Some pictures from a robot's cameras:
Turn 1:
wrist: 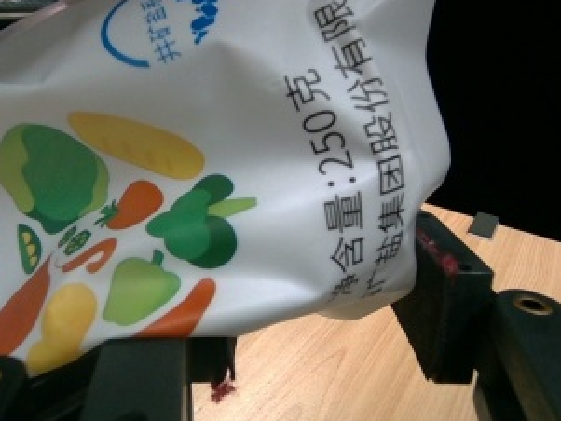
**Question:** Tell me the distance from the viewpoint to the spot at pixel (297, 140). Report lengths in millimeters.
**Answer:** 67

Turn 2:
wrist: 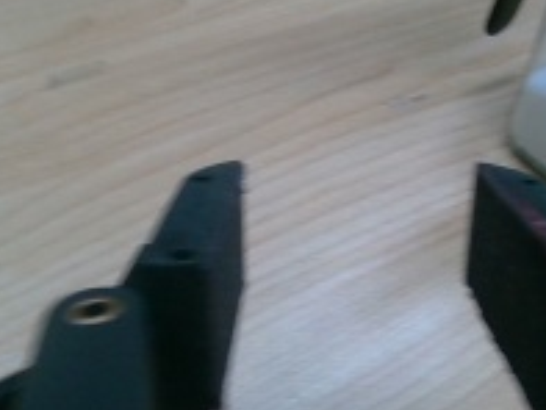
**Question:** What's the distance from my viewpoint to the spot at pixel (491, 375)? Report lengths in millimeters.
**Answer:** 145

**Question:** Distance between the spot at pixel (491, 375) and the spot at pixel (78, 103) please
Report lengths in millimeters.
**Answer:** 163

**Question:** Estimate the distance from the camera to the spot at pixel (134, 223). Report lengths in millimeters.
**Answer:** 178

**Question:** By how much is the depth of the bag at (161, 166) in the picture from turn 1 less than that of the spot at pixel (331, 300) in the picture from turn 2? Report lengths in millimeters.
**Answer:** 89

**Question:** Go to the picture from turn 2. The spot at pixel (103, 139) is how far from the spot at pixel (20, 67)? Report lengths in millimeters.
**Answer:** 59

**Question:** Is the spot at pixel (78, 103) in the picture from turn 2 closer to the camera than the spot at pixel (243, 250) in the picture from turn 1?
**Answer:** No.

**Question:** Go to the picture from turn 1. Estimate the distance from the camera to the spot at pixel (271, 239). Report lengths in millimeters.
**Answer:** 65

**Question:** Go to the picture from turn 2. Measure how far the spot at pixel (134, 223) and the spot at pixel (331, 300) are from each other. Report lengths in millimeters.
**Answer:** 62

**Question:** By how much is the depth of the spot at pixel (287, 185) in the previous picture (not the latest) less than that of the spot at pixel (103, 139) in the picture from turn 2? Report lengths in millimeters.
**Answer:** 137

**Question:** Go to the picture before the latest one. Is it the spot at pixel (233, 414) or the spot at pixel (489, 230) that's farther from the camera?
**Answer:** spot at pixel (489, 230)

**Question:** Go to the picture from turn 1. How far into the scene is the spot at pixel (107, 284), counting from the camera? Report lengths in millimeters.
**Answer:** 65

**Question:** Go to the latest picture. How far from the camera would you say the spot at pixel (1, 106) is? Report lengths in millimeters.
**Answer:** 217

